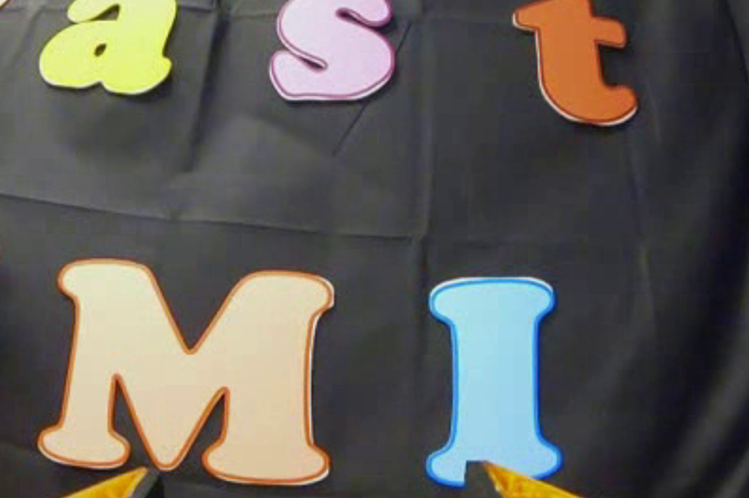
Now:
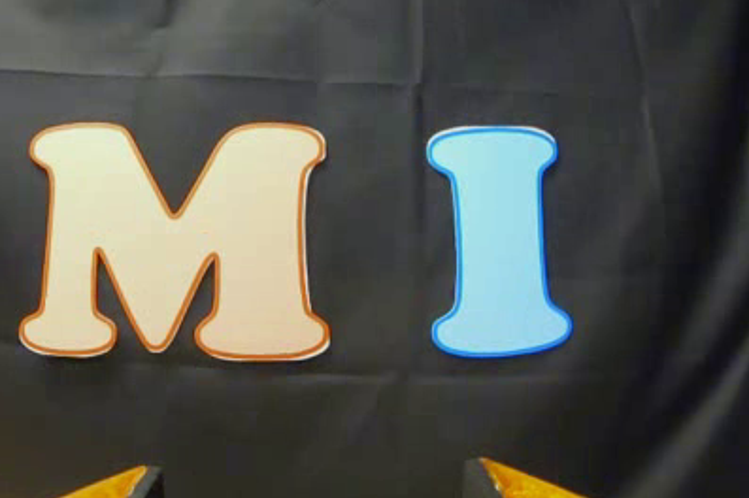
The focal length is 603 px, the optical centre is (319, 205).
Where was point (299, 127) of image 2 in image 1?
[309, 276]
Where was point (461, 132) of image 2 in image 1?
[463, 283]
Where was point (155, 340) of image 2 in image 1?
[165, 459]
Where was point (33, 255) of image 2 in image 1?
[56, 376]
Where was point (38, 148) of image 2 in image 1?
[66, 278]
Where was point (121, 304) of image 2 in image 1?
[135, 426]
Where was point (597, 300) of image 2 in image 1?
[588, 434]
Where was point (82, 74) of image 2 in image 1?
[110, 211]
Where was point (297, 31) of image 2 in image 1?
[311, 182]
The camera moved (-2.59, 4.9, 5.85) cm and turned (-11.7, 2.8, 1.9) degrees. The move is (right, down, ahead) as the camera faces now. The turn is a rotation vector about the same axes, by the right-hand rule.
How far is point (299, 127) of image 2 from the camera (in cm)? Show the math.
Match in image 1: (309, 276)
Lens distortion: too large to triangulate
Depth by eye ≈ 73.3 cm
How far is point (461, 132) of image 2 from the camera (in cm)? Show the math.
Match in image 1: (463, 283)
Lens distortion: too large to triangulate
Depth by eye ≈ 73.8 cm
